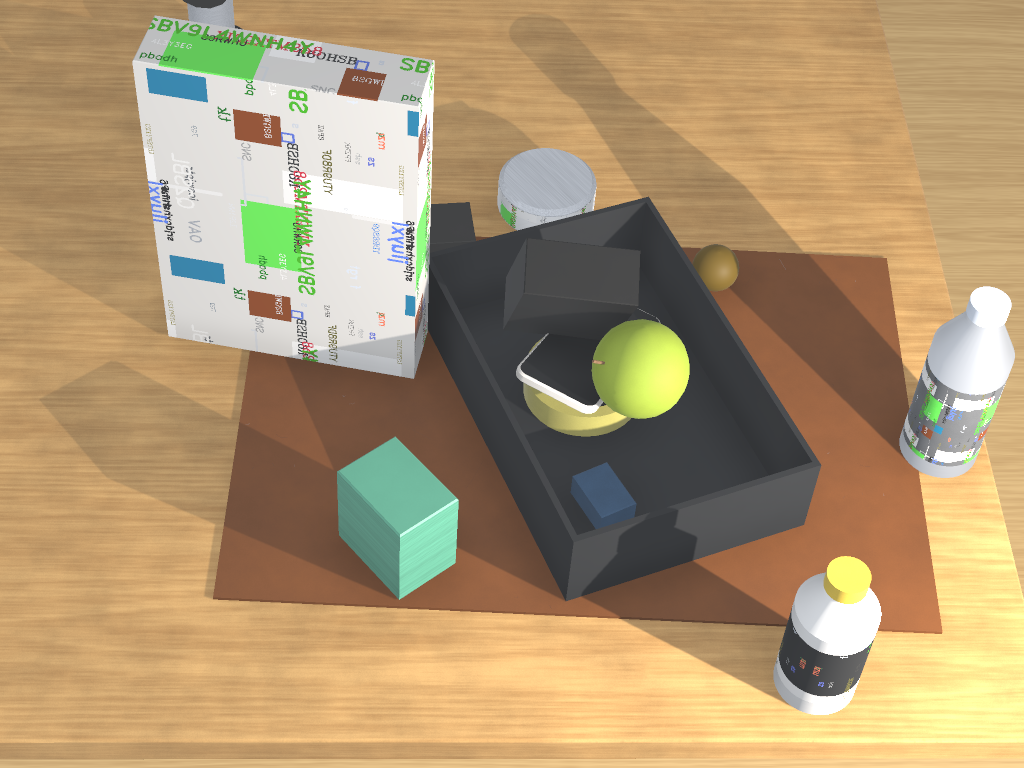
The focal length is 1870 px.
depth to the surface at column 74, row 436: 4.8 feet
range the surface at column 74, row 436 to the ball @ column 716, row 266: 1.8 feet
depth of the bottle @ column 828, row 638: 4.1 feet
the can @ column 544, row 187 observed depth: 5.3 feet
